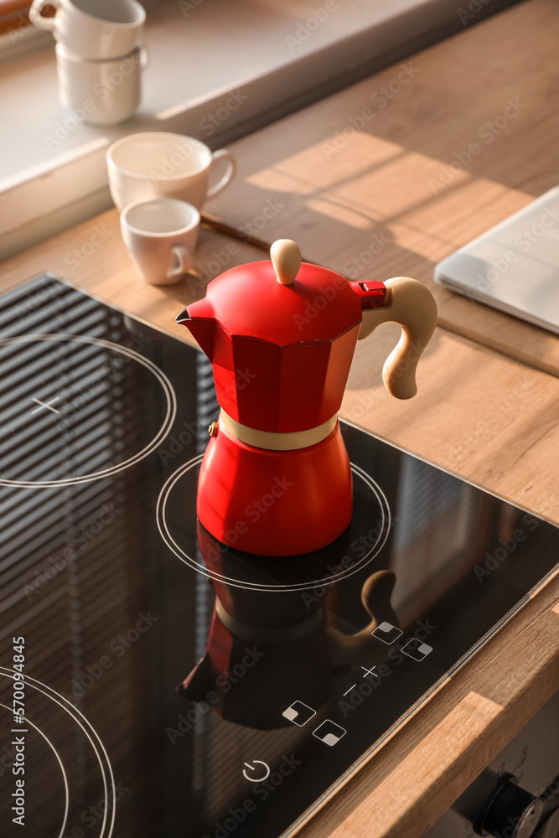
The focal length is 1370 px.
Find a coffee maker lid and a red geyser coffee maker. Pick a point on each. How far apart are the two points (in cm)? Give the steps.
Coffee maker lid: at (281, 301), depth ≈ 80.7 cm
Red geyser coffee maker: at (290, 395), depth ≈ 82.7 cm
Difference in the image plane ≈ 5.5 cm
Depth difference = 82.7 - 80.7 = 2.0 cm
Straight-line distance = √(difference in the image plane² + depth difference²) = √(5.5² + 2.0²) = 5.9 cm
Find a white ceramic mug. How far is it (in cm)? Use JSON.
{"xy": [163, 168], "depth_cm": 124.8}
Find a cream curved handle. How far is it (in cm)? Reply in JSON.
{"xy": [413, 331], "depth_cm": 85.2}
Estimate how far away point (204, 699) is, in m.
0.808
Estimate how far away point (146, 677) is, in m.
0.820
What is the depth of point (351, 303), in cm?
81.9
